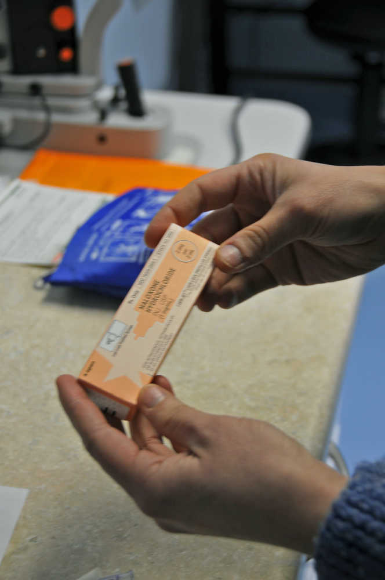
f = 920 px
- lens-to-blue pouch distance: 101.0cm.
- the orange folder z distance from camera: 122.1cm.
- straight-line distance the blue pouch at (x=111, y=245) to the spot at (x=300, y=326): 22.4cm.
